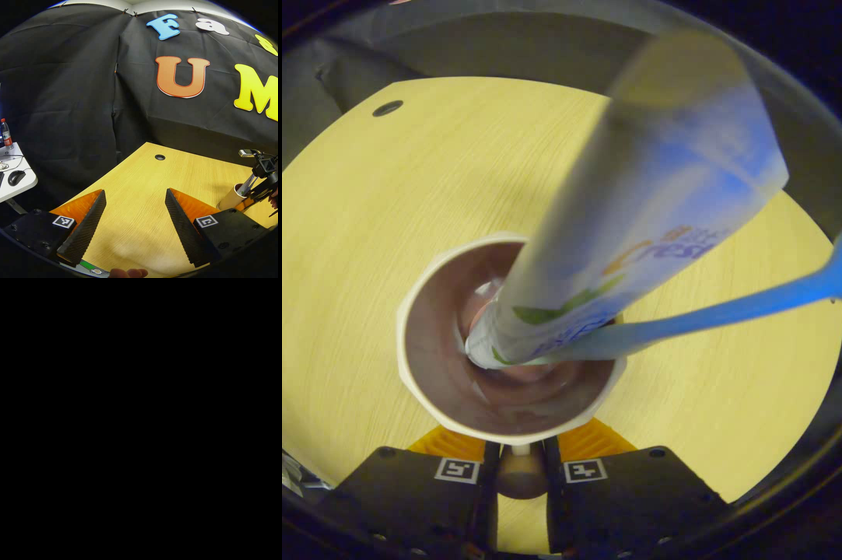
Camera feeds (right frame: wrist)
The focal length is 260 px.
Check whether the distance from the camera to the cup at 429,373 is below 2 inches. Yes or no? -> No
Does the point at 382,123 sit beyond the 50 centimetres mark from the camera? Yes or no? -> No
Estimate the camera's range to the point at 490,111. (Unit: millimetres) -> 235 millimetres
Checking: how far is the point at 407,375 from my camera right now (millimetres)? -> 65 millimetres
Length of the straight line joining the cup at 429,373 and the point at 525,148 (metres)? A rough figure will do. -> 0.24 metres
